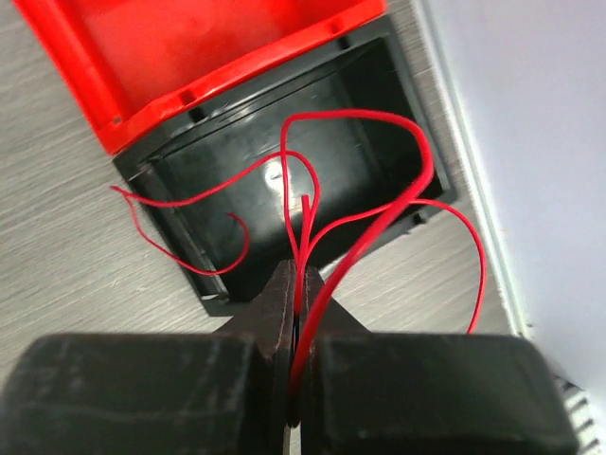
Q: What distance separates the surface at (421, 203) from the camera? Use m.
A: Around 0.233 meters.
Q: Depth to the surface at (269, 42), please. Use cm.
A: The depth is 26.6 centimeters.
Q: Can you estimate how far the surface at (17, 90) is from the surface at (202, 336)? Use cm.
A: Roughly 27.8 centimeters.
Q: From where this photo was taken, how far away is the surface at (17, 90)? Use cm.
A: I'd say 23.1 centimeters.
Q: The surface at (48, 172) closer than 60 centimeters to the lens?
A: Yes
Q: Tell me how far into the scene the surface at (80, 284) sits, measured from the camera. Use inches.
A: The depth is 10.1 inches.
